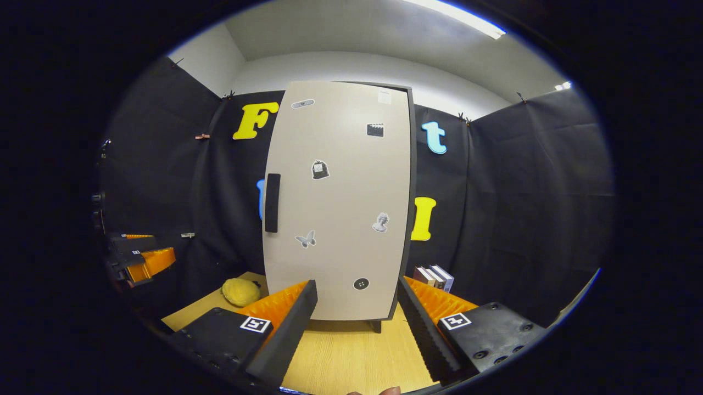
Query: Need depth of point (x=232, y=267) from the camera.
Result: Looks like 31.2 inches.
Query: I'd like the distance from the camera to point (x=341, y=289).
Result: It's about 14.7 inches away.
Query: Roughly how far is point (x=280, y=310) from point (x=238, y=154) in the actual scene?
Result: Estimated: 38.1 inches.
